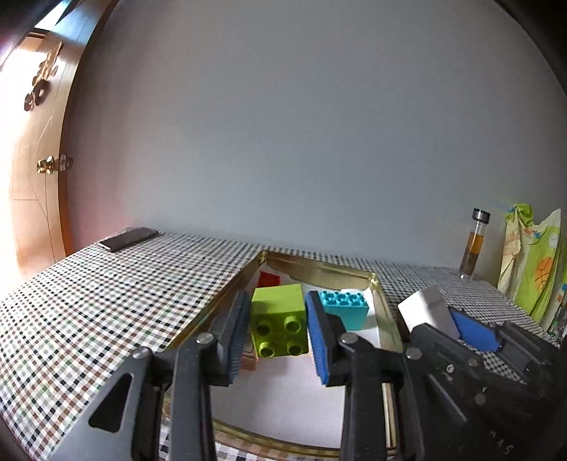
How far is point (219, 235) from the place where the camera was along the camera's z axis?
1.816 feet

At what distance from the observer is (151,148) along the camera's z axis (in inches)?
19.41

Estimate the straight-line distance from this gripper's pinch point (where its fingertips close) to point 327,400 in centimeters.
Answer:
11.7

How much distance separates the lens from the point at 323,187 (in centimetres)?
50.0

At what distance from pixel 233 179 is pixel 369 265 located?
39.6 cm

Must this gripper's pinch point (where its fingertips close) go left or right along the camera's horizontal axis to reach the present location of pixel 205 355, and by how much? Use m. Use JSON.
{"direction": "left", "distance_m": 0.027}

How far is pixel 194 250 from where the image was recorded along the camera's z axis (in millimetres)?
441

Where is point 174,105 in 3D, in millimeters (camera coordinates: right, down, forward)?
(-281, -371, 455)

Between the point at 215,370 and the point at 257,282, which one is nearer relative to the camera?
the point at 215,370

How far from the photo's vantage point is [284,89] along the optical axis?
43.2cm

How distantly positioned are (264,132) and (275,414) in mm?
524

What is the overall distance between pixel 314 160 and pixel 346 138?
0.327ft

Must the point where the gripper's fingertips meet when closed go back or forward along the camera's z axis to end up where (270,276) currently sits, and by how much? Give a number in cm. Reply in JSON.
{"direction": "forward", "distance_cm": 18.2}

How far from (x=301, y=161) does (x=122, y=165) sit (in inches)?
21.15

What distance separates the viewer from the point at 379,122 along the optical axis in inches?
17.18

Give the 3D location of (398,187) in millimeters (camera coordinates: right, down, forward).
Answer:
(311, -140, 481)

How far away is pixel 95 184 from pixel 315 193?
72.4 centimetres

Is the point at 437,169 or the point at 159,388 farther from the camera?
the point at 437,169

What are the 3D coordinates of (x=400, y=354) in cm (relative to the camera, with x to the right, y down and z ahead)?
(4.9, 4.5, 6.7)

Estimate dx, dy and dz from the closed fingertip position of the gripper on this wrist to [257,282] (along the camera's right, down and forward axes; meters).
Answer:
(-0.030, 0.024, 0.185)

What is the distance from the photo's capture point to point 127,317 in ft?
0.690

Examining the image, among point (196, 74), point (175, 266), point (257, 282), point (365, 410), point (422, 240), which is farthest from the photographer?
point (422, 240)

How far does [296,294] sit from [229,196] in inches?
17.30

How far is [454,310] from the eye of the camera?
11.6 cm

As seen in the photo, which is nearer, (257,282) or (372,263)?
(257,282)

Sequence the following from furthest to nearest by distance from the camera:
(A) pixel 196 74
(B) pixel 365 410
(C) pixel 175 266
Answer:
1. (A) pixel 196 74
2. (C) pixel 175 266
3. (B) pixel 365 410

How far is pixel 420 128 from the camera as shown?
0.426 m
